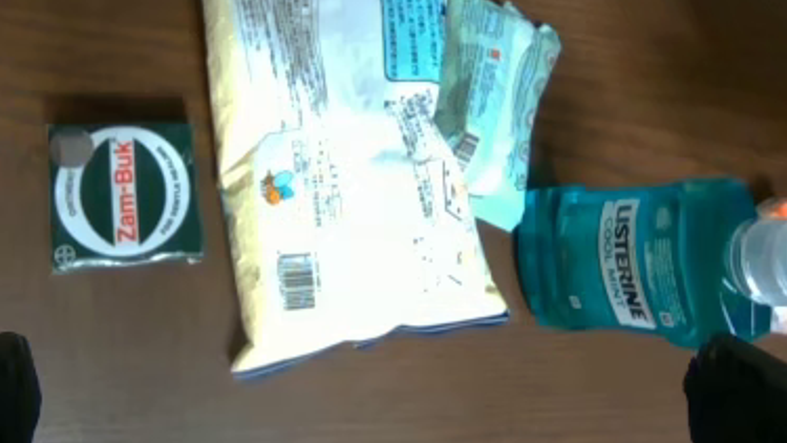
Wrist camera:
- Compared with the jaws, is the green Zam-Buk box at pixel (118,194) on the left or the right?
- Left.
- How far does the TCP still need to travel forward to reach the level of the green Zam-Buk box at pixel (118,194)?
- 17.8 centimetres.
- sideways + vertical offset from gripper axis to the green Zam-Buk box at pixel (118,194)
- 10.1 centimetres to the left / 7.9 centimetres down.
